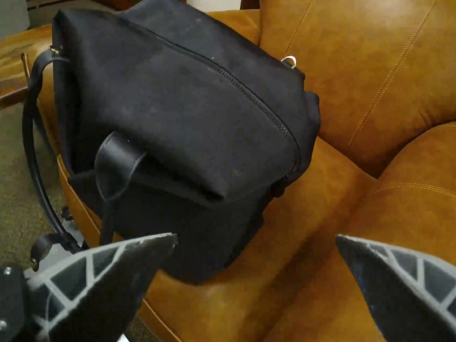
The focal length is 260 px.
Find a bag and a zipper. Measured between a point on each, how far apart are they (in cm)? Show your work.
Bag: at (213, 121), depth ≈ 24.5 cm
Zipper: at (171, 44), depth ≈ 31.4 cm
Difference across the image ≈ 12.9 cm
Depth difference = 31.4 − 24.5 = 6.9 cm
Straight-line distance = √(difference across the image² + depth difference²) = √(12.9² + 6.9²) = 14.6 cm
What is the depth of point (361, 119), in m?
0.626
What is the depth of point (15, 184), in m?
0.965
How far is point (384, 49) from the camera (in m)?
0.573
